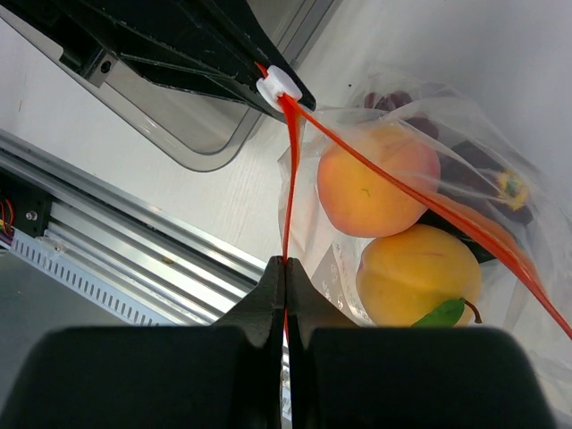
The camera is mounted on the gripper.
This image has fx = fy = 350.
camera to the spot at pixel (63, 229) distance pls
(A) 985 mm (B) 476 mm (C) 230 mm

(B)

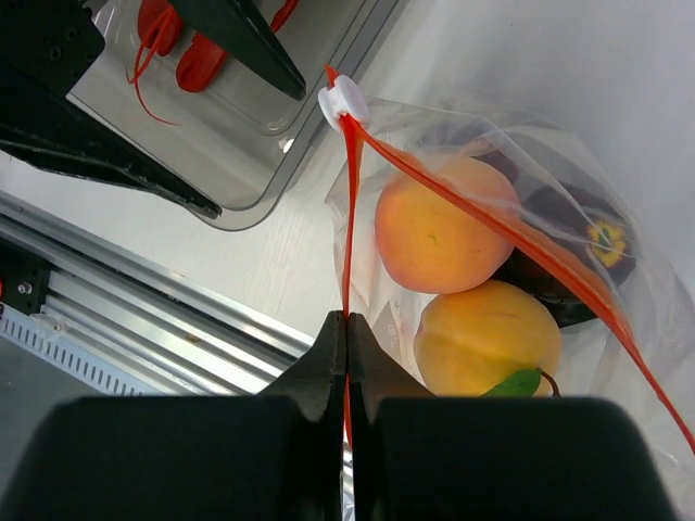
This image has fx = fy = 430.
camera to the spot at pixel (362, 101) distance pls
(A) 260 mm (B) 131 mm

(B)

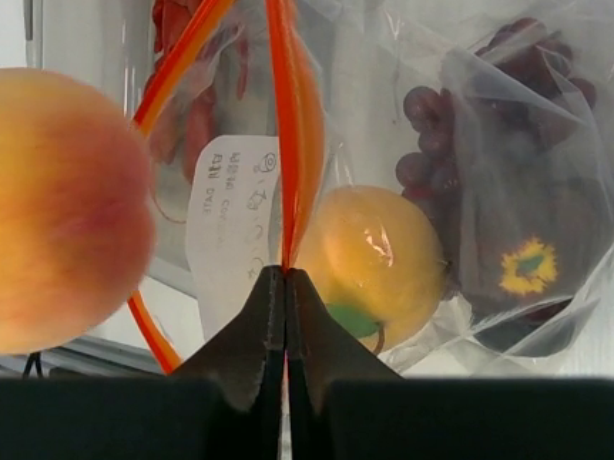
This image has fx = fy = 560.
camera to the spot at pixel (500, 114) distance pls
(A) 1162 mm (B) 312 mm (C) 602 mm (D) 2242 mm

(B)

